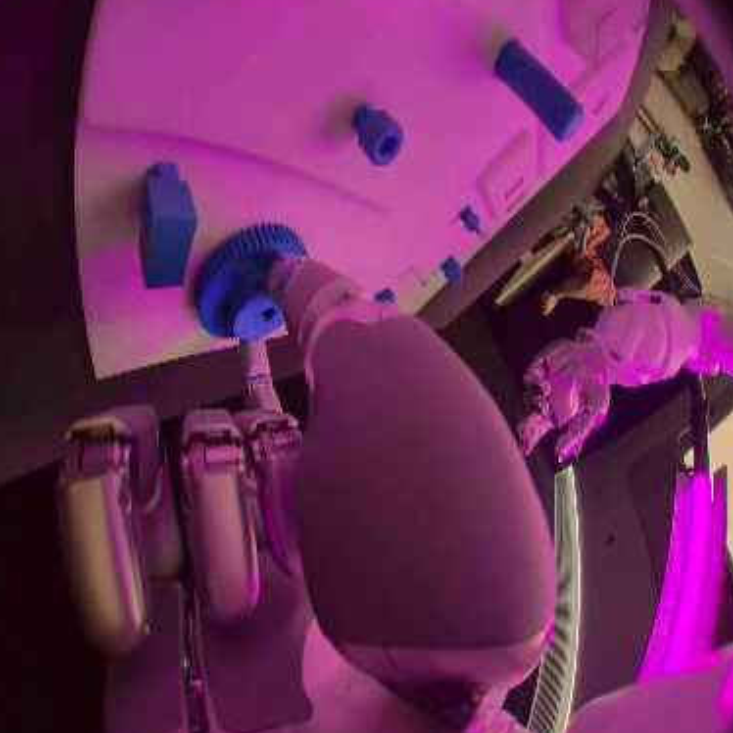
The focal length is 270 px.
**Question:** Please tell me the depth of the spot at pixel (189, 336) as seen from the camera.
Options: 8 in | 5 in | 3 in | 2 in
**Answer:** 5 in

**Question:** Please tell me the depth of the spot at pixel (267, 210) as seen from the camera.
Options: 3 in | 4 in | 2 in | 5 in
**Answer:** 4 in

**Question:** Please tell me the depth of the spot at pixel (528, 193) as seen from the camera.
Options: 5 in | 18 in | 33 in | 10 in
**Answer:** 10 in

